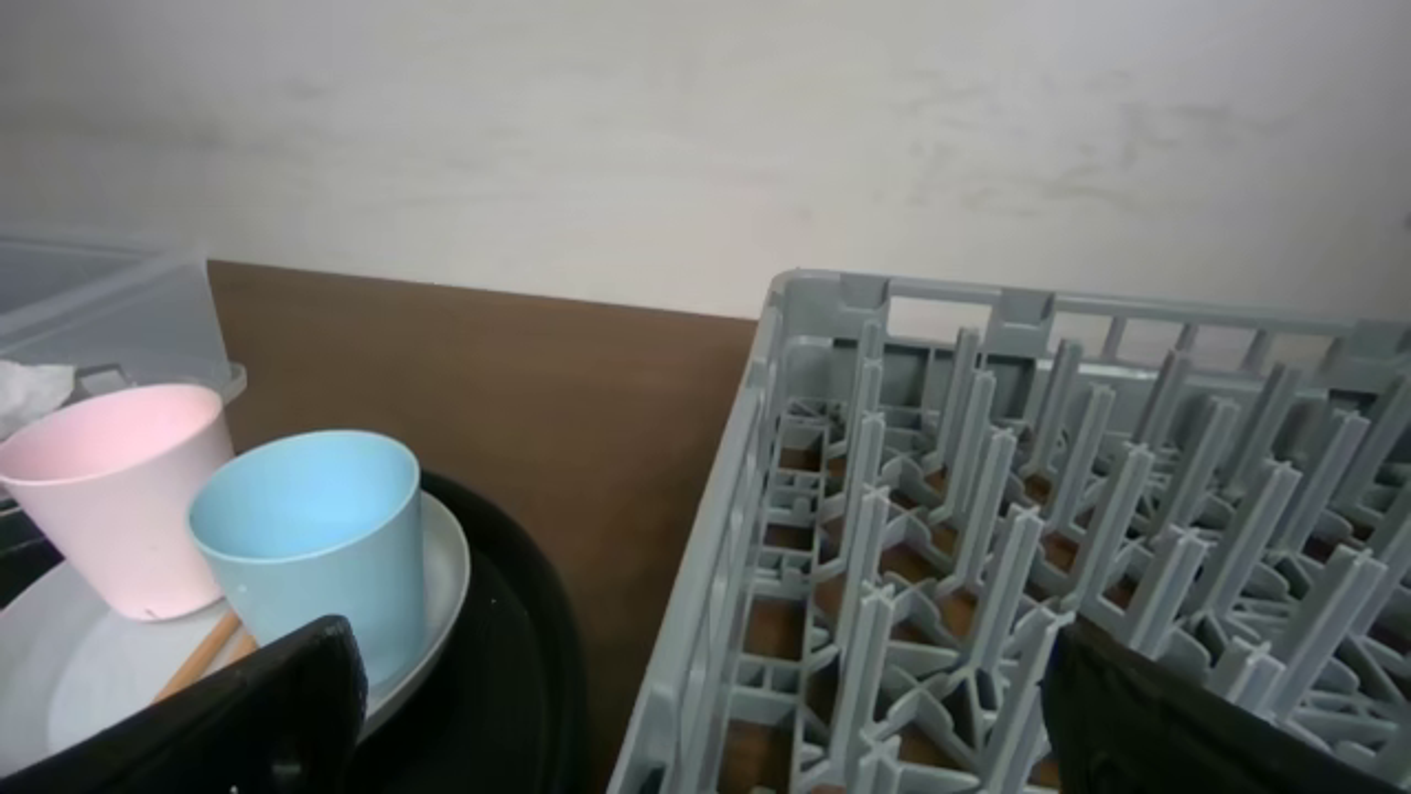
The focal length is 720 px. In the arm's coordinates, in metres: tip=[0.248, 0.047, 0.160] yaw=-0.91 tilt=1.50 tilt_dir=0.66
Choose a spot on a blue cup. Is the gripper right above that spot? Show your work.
Blue cup: pixel (305, 510)
Going straight down, the gripper lands: below the image
Gap right in the image ≈ -0.159 m
Gap up in the image ≈ 0.164 m
Image right, in the arm's axes = (cos(yaw), sin(yaw)) = (cos(-0.91), sin(-0.91)) = (0.614, -0.790)
Image up, in the arm's axes = (-sin(yaw), cos(yaw)) = (0.790, 0.614)
Move = gap right × image right + gap up × image up = -0.159 × (0.614, -0.790) + 0.164 × (0.790, 0.614) = (0.032, 0.226) m
Target = tip + move = (0.248, 0.047) + (0.032, 0.226) = (0.280, 0.273) m
Distance to move = √(0.032² + 0.226²) = 0.228 m
Lined up (within 0.02 m)? 0.228 ≥ 0.02, so no
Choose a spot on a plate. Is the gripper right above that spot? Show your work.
Plate: pixel (91, 662)
Going straight down, the gripper lands: below the image
Gap right in the image ≈ -0.249 m
Gap up in the image ≈ 0.136 m
Image right, in the arm's axes = (cos(yaw), sin(yaw)) = (cos(-0.91), sin(-0.91)) = (0.614, -0.790)
Image up, in the arm's axes = (-sin(yaw), cos(yaw)) = (0.790, 0.614)
Move = gap right × image right + gap up × image up = -0.249 × (0.614, -0.790) + 0.136 × (0.790, 0.614) = (-0.045, 0.280) m
Target = tip + move = (0.248, 0.047) + (-0.045, 0.280) = (0.203, 0.327) m
Distance to move = √((-0.045)² + 0.280²) = 0.284 m
Lined up (within 0.02 m)? 0.284 ≥ 0.02, so no
